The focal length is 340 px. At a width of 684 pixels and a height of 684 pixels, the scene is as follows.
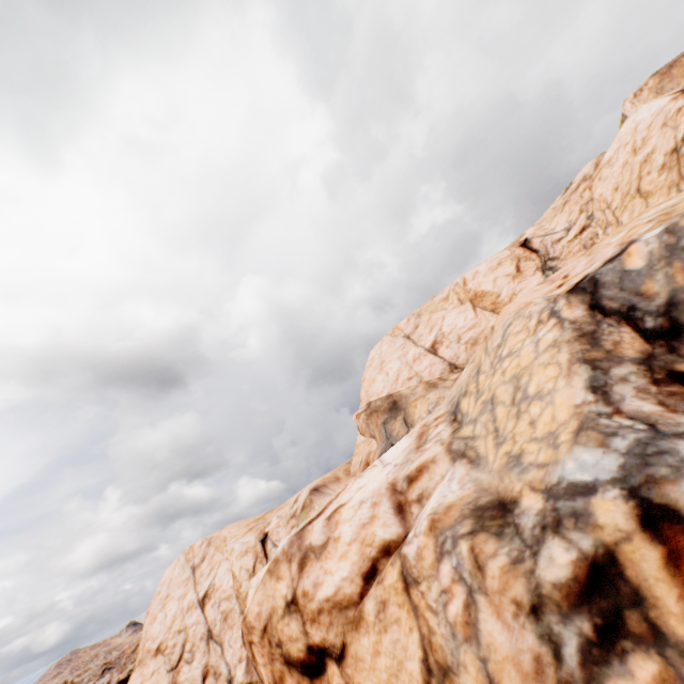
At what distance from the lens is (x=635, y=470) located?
289 inches

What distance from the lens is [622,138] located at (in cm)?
1812

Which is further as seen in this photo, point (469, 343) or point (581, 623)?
point (469, 343)

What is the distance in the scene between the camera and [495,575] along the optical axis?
8.51 meters

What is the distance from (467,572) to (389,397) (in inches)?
1027

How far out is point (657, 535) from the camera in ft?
21.5

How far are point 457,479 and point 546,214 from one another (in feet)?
92.1

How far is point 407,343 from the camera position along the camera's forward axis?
39.4 metres

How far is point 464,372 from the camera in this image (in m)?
15.5

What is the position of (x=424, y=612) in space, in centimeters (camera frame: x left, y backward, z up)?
(-239, -986, -781)

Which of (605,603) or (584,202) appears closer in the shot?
(605,603)

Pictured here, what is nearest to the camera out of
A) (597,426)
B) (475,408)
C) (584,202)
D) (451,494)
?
(597,426)

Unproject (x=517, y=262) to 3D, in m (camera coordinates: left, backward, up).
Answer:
(-15.19, -29.55, 6.88)

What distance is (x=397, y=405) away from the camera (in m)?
33.4

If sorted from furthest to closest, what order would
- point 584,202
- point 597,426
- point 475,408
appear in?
point 584,202, point 475,408, point 597,426

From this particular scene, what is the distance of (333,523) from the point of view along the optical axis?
13.2m

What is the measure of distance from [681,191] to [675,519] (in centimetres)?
1503

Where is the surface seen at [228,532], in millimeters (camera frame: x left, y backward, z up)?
(13489, -40531, -22609)

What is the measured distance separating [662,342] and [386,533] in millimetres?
10385

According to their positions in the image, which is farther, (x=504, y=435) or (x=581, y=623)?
(x=504, y=435)

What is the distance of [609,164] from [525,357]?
604 inches

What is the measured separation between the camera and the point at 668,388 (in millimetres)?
8445

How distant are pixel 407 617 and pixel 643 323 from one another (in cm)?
1113
